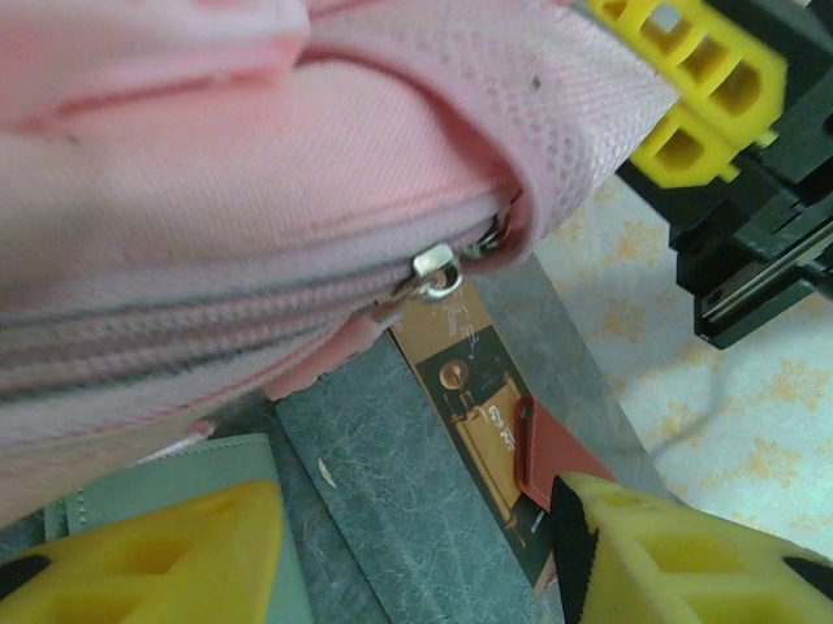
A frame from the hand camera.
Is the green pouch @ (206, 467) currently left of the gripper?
yes

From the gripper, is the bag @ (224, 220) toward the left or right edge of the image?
left

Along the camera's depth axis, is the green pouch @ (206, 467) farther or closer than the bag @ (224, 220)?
farther

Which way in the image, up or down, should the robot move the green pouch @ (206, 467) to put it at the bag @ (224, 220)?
up

